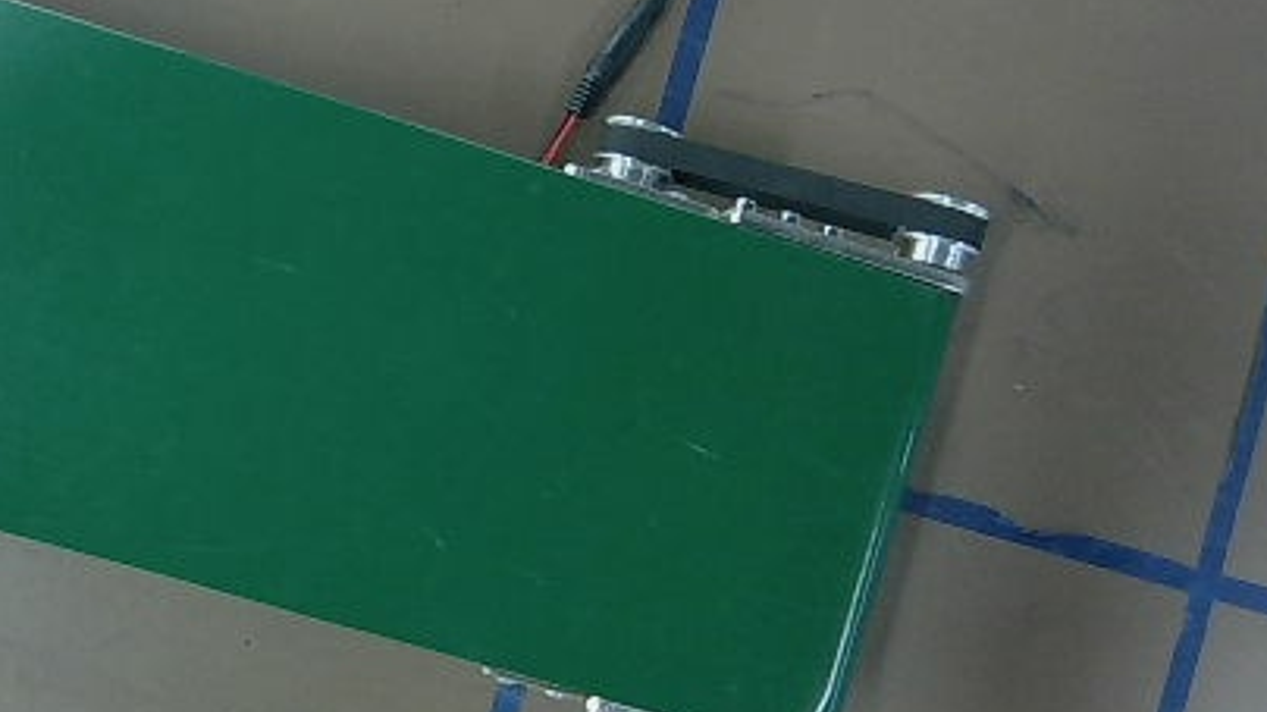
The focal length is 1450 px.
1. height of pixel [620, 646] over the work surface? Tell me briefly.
It's 7.2 cm up.
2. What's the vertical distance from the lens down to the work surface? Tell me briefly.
The camera is at 49.7 cm.
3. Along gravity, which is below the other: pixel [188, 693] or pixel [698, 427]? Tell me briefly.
It's pixel [188, 693].
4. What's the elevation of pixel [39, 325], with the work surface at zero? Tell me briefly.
It's 6.9 cm up.
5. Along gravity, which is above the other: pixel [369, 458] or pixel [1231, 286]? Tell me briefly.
It's pixel [369, 458].
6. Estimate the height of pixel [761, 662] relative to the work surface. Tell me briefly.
It's 7.1 cm up.
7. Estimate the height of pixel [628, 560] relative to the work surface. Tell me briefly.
It's 7.1 cm up.
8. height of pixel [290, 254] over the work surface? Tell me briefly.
Its height is 6.8 cm.
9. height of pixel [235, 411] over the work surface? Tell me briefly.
It's 6.9 cm up.
